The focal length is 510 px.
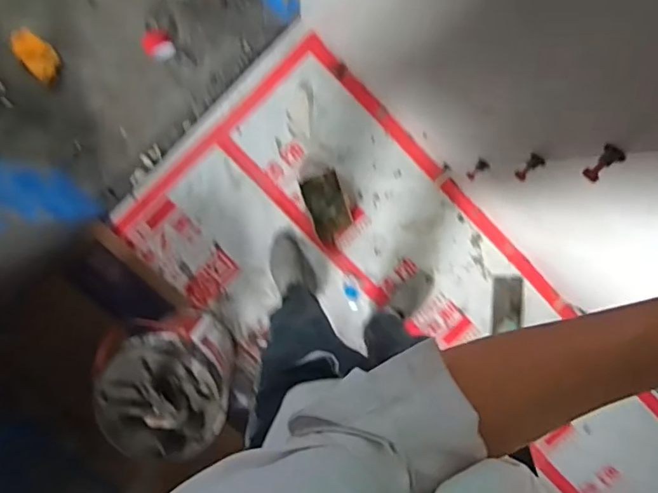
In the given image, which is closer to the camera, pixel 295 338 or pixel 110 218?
pixel 295 338

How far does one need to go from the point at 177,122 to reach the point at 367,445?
1472 millimetres

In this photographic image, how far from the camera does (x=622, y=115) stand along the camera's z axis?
2.077 ft

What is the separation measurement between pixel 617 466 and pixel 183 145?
1867 millimetres

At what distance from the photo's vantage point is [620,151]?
2.236 ft

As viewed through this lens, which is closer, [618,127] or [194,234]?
[618,127]

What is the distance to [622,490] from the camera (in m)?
1.819

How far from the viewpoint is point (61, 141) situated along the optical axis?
158.7 cm

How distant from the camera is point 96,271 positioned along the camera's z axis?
1622 mm

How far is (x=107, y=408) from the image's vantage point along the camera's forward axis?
131.0 cm

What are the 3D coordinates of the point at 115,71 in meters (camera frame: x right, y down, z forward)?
(-0.661, -0.543, 1.586)

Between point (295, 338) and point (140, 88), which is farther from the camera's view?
point (140, 88)

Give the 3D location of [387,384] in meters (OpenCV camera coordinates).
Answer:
(0.038, 0.089, 0.332)

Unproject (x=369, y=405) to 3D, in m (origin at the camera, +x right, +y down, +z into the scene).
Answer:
(0.026, 0.101, 0.326)

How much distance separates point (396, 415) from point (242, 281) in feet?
4.401

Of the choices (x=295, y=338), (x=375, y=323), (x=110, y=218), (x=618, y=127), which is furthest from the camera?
(x=110, y=218)

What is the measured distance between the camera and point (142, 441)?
1361mm

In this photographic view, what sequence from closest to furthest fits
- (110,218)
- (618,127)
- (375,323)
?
(618,127) < (375,323) < (110,218)

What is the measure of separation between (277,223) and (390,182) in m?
0.375

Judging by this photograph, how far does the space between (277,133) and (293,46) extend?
26.5cm

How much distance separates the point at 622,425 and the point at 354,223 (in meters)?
1.214

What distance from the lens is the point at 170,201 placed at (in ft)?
5.206

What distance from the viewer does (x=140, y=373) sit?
1.290 meters
